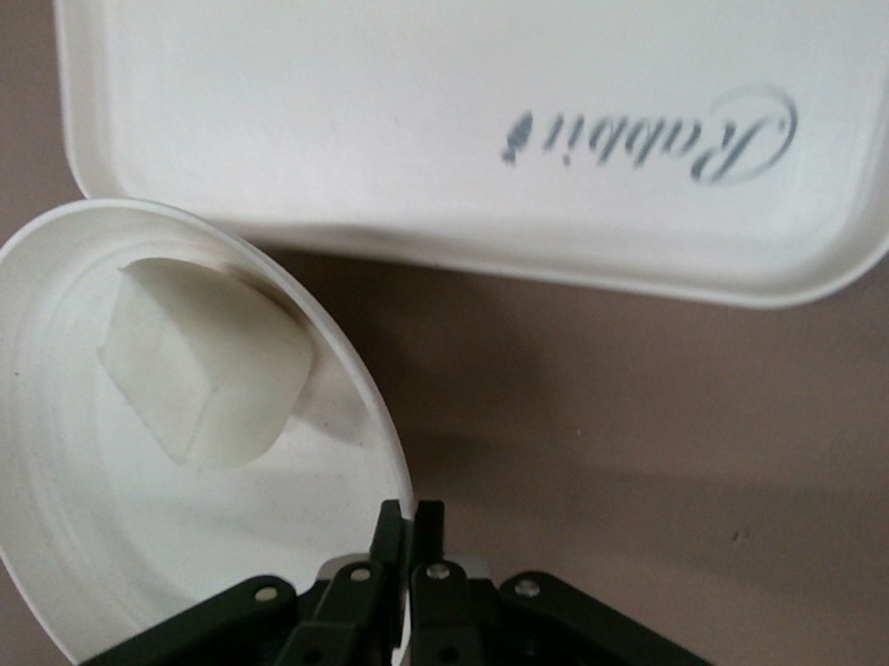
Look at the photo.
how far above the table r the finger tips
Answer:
2.1 inches
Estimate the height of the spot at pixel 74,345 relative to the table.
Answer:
2.0 inches
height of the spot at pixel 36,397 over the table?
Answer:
2.2 inches
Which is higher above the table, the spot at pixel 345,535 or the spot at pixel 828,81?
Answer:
the spot at pixel 345,535
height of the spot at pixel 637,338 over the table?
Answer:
0.0 inches
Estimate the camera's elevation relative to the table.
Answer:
7.6 inches
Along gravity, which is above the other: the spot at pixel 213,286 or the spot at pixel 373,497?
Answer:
the spot at pixel 213,286
